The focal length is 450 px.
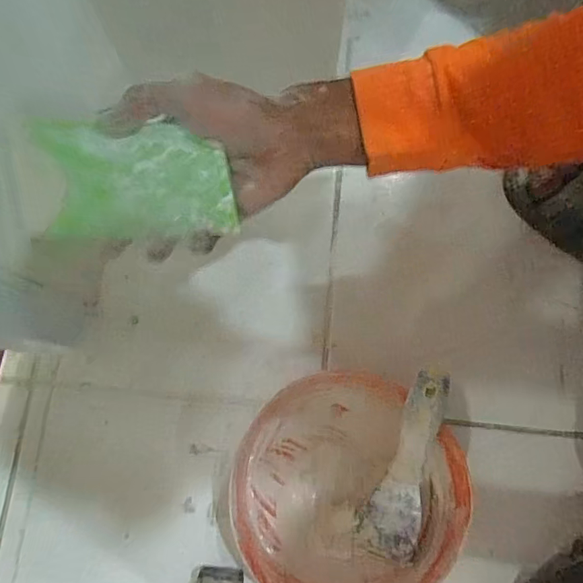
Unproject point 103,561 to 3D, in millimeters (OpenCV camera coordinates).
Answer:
(-181, 259, 437)

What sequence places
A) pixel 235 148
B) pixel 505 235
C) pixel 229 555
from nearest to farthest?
pixel 235 148
pixel 229 555
pixel 505 235

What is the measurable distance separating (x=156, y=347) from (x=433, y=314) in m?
0.303

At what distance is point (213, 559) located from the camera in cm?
43.7

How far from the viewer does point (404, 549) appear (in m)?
0.421

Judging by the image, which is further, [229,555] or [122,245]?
[229,555]

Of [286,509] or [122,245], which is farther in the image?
[286,509]

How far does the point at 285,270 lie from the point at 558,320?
0.302m

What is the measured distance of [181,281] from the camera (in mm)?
488

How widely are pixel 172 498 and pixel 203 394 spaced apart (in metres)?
0.104

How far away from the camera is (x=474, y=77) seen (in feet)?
0.977

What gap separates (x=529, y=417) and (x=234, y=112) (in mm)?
420

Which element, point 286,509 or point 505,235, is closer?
point 286,509

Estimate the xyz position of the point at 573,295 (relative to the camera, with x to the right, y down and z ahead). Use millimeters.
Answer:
(306, 4, 493)

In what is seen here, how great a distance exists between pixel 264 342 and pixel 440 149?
26.6 centimetres

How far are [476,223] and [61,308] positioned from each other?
0.452 metres

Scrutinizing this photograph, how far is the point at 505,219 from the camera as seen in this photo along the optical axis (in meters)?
0.497

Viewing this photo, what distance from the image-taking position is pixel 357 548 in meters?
0.426

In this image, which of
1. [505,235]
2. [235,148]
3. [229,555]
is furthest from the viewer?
[505,235]

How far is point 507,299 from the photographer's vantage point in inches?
19.54

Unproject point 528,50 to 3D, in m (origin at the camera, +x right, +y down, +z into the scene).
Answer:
(0.151, -0.154, 0.290)

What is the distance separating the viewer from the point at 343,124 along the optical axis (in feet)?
1.033

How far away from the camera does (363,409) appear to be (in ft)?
1.529
